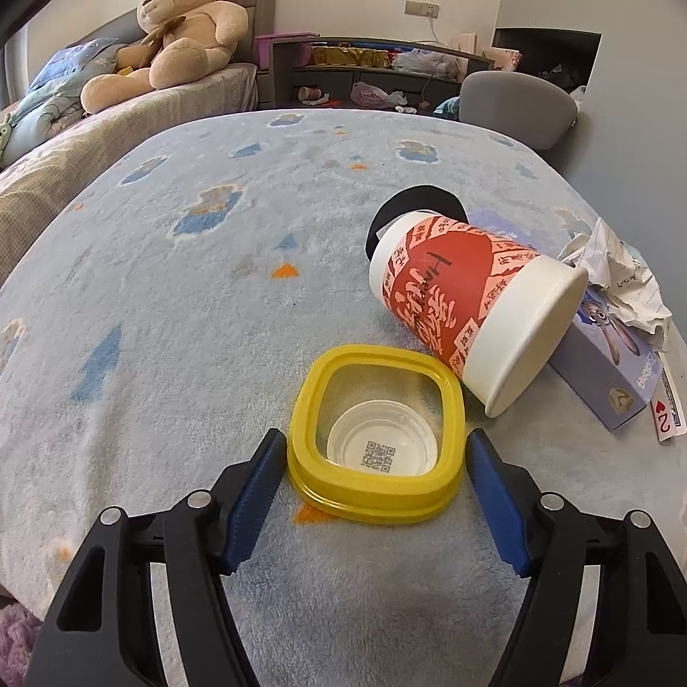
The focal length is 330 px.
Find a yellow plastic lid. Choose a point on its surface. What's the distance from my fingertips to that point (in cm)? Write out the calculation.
Where the fingertips would meet: pixel (374, 445), depth ≈ 13.1 cm
Yellow plastic lid: pixel (345, 492), depth ≈ 10.1 cm
Forward = object depth - fingertip depth = 10.1 - 13.1 = -3.0 cm
Right of the fingertips ≈ -0.9 cm
Down from the fingertips ≈ 0.8 cm
Straight-line distance = √(forward² + right² + down²) = √((-3.0)² + (-0.9)² + 0.8²) = 3.2 cm
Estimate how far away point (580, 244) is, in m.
0.160
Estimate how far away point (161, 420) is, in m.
0.121
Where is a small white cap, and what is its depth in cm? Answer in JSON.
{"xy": [380, 437], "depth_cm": 12.4}
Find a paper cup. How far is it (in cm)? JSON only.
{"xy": [489, 304], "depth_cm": 10.0}
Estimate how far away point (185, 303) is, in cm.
16.0
